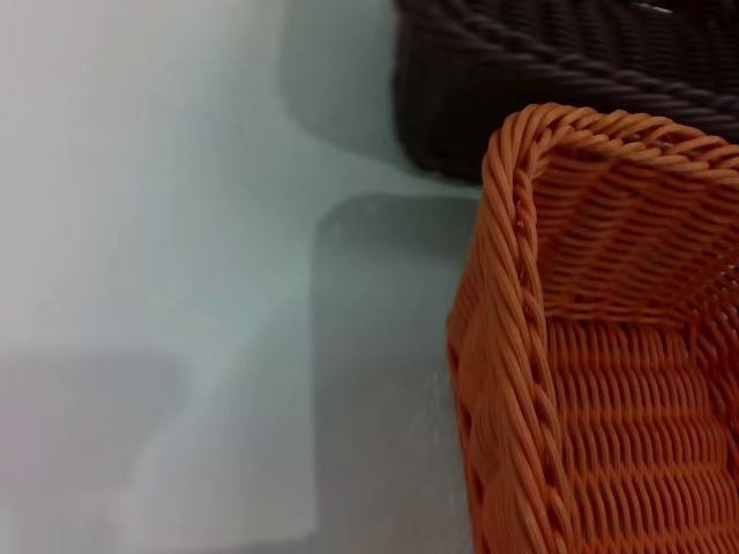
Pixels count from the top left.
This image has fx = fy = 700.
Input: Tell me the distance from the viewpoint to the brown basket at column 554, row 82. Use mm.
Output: 328 mm
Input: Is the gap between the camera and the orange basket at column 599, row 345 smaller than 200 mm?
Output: no
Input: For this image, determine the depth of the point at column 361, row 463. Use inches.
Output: 12.9 in
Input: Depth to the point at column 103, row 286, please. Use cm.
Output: 33.2 cm
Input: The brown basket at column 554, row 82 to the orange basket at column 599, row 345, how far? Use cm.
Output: 14.7 cm
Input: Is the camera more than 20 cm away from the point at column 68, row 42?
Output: yes
